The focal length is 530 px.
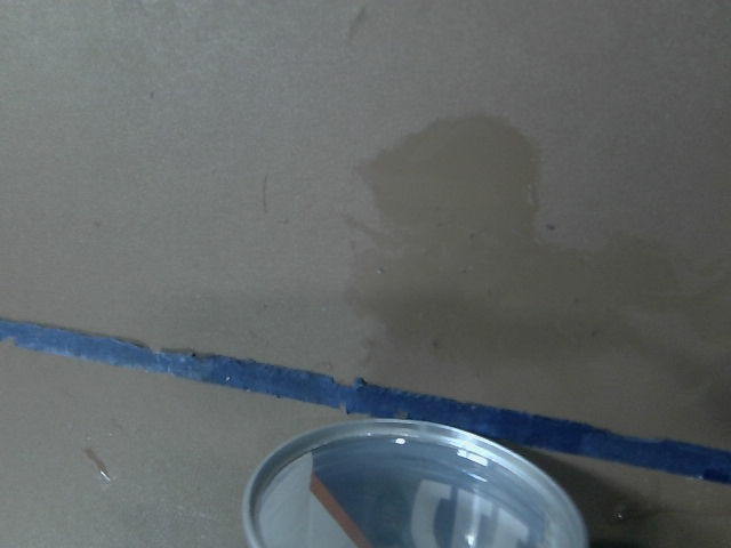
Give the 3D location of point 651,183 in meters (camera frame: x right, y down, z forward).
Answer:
(0.071, -0.023, 0.131)

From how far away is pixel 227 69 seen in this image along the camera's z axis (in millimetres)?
150

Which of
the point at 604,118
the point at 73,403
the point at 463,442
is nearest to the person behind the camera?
the point at 604,118

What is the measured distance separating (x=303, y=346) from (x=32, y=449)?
0.118m

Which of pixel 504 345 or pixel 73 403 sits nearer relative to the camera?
pixel 504 345

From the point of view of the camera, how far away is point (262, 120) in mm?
151

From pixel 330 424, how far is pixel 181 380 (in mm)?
55

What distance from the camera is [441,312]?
15.0cm

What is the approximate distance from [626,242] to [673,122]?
0.100 ft

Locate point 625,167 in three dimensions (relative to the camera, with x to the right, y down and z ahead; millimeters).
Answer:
(64, -27, 132)

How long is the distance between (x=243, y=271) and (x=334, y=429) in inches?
2.14

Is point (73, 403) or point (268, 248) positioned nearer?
point (268, 248)

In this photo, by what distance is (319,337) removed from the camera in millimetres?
160

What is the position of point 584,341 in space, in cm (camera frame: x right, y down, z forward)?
(5.9, 1.7, 14.3)

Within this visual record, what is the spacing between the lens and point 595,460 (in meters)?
0.149

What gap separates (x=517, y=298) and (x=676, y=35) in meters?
0.073

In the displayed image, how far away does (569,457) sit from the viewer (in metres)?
0.150

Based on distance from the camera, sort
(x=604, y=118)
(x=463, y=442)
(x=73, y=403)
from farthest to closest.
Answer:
1. (x=73, y=403)
2. (x=463, y=442)
3. (x=604, y=118)

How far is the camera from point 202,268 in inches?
6.48

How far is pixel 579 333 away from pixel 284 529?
0.320ft

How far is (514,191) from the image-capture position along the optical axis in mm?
139

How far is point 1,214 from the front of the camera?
0.583 ft

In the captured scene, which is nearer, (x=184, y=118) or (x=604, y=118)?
(x=604, y=118)
